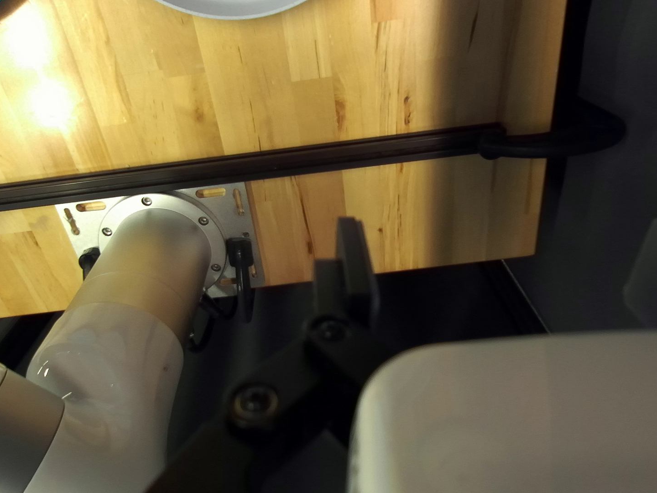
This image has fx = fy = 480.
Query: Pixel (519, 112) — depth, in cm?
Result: About 43.7 cm
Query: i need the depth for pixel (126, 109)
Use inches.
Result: About 16.4 in
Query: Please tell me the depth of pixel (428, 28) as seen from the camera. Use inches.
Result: About 15.6 in
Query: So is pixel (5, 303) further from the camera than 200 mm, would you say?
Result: Yes
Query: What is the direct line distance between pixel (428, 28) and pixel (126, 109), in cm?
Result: About 26.5 cm
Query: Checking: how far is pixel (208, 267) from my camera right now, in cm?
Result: About 44.4 cm
